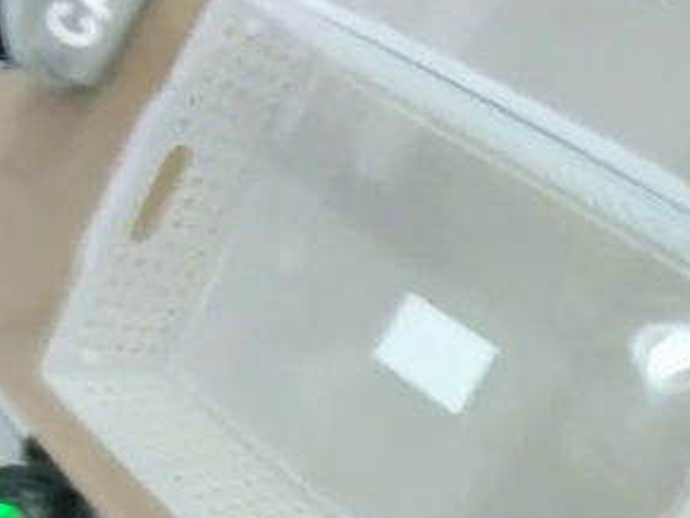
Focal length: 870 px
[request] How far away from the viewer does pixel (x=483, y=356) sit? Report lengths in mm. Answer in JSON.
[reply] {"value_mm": 363}
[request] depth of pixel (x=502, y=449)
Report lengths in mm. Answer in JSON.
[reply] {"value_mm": 353}
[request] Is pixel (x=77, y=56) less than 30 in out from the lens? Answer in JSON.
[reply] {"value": true}
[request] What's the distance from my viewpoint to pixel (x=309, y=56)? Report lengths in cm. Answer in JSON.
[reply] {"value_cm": 42.4}
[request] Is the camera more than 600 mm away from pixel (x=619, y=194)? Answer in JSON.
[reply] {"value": false}
